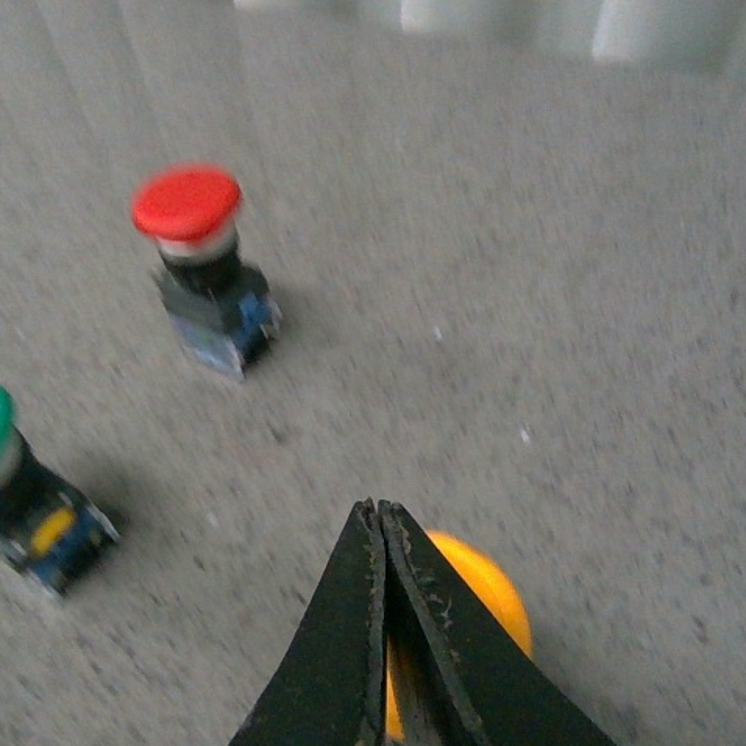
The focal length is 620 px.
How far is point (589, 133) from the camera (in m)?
0.340
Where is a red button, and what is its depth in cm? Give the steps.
Location: (188, 202)
Edges: (133, 203), (238, 203)
Size in the image = 238 - 133 = 105 px
Actual size ~ 3.5 cm
Distance = focal length * actual size / size in the image = 620 * 3.5 / 105 = 20.7 cm
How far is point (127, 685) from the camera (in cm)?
18.9
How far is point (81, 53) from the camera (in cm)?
47.8
